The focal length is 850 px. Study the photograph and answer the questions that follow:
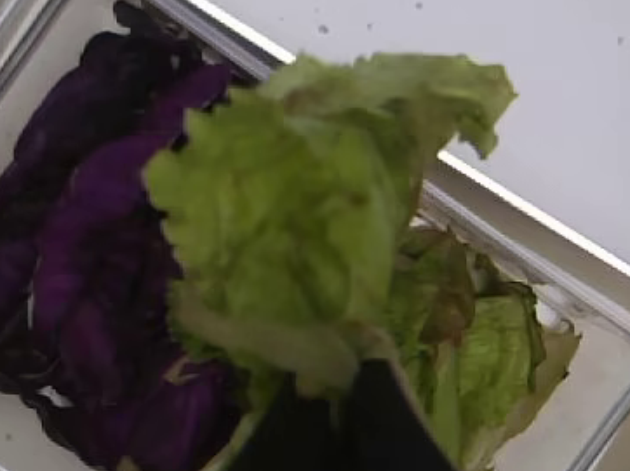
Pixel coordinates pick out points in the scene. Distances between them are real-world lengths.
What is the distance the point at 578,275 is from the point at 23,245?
174 millimetres

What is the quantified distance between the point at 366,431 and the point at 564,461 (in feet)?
0.677

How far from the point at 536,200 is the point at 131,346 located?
0.452 ft

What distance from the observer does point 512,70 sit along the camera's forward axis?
0.274 meters

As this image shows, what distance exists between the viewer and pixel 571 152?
27.5cm

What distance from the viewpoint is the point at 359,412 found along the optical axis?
0.330 ft

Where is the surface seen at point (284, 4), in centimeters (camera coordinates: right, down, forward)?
(-1.0, -7.6, 27.6)

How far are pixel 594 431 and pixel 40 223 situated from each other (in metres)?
0.187

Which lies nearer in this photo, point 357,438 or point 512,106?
point 357,438

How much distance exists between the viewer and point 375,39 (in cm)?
27.5

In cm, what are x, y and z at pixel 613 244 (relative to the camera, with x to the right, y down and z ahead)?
(9.8, 0.3, 27.6)

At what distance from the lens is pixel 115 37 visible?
26.2cm

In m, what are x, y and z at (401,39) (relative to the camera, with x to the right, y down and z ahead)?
(0.028, -0.064, 0.275)

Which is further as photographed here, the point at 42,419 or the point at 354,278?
the point at 42,419

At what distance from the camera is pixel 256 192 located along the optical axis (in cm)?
11.0

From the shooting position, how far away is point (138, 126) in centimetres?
24.4

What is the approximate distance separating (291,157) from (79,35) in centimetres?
18.8

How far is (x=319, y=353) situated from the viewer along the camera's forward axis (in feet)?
0.359

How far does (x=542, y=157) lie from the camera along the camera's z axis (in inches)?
10.83

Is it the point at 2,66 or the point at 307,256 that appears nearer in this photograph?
the point at 307,256
